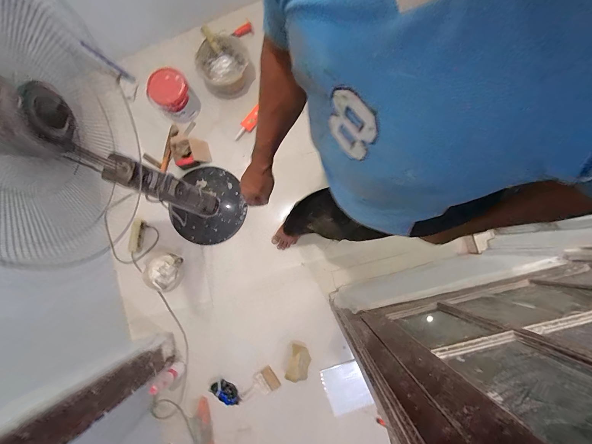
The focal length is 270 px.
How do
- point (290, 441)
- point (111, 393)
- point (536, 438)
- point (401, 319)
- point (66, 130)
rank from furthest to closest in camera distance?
point (290, 441) > point (111, 393) > point (401, 319) > point (66, 130) > point (536, 438)

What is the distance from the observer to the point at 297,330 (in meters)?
1.324

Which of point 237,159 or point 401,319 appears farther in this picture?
point 237,159

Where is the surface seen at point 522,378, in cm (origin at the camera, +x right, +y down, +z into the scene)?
(30.5, 21.1, 36.8)

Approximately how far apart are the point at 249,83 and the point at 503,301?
1.384 metres

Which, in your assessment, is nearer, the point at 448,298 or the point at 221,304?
the point at 448,298

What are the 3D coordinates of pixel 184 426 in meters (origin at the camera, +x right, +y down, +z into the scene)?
(-0.512, 0.942, 1.256)

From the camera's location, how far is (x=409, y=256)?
138.3 cm

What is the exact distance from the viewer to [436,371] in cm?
41.4

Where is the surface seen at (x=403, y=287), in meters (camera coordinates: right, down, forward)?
(0.523, 0.318, 1.328)

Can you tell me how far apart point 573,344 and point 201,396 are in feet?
4.513

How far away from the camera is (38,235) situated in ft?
1.467

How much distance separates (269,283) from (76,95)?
104.4 cm

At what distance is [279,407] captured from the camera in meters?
1.259

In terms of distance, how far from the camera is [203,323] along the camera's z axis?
1.322m

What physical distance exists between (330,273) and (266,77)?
3.369ft

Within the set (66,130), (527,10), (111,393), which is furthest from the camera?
(111,393)

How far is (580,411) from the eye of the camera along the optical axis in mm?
288

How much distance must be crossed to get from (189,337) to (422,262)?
47.09 inches

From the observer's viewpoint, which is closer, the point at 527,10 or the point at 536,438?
the point at 527,10

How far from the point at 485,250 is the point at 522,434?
1127 mm

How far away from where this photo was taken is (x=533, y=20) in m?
0.130

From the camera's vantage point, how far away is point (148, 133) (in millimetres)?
1448
